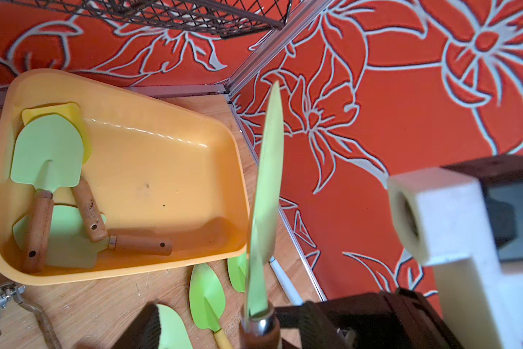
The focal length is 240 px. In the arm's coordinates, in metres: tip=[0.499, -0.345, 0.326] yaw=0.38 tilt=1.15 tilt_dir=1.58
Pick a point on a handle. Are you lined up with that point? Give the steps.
Handle: at (87, 206)
Where the gripper would land if lowered straight down: (73, 327)
Offset right in the picture ≈ -0.027 m (measured in the arm's xy plane; from this camera angle, the point appears right of the landing spot)
Offset up in the picture ≈ 0.128 m
Picture right, in the arm's axes = (cos(yaw), sin(yaw)) = (cos(0.38), sin(0.38)) = (0.929, 0.371)
Picture up, in the arm's axes = (-sin(yaw), cos(yaw)) = (-0.371, 0.929)
Move = offset right · picture right + offset up · picture up = -0.027 · (0.929, 0.371) + 0.128 · (-0.371, 0.929) = (-0.073, 0.109) m
Target = tip + move = (0.499, -0.345) + (-0.073, 0.109) = (0.426, -0.236) m
Distance to move = √((-0.073)² + 0.109²) = 0.131 m
Lined up (within 0.02 m)? 0.131 ≥ 0.02, so no
